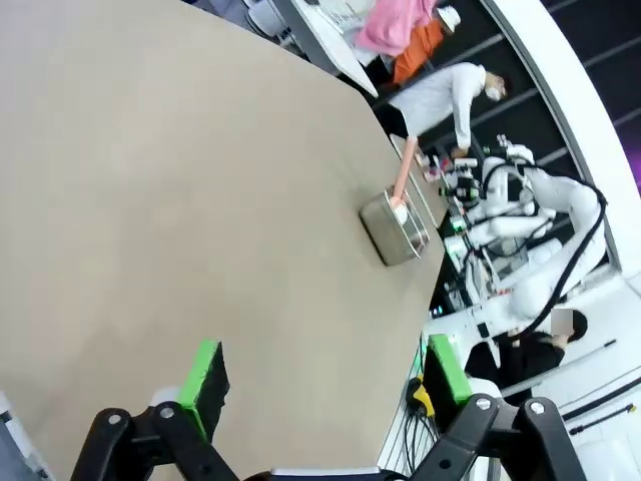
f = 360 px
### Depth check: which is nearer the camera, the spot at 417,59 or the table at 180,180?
The table at 180,180.

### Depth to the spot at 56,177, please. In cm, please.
17.5 cm.

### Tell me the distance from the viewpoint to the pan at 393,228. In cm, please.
54.6 cm.

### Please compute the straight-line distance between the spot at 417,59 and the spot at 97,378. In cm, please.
328.9 cm.

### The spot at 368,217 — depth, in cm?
56.6 cm.

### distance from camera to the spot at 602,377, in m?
2.401 m.

